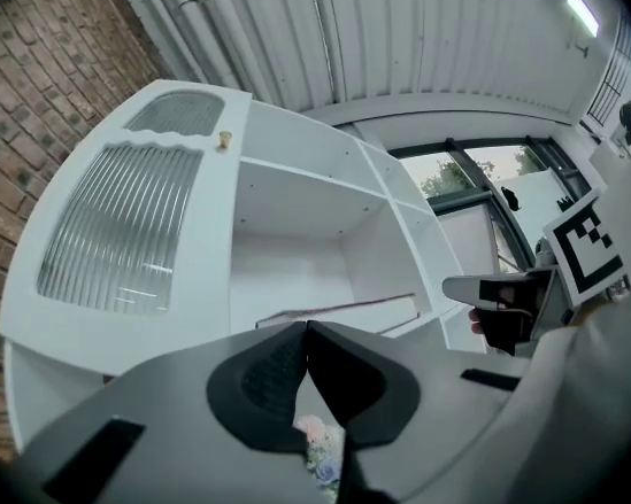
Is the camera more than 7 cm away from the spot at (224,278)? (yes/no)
yes
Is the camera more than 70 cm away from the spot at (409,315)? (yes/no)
no
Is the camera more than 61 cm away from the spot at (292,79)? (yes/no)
yes
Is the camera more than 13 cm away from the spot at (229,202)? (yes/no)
yes
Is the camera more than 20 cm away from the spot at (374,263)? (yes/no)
yes
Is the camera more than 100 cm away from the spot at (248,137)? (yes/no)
no
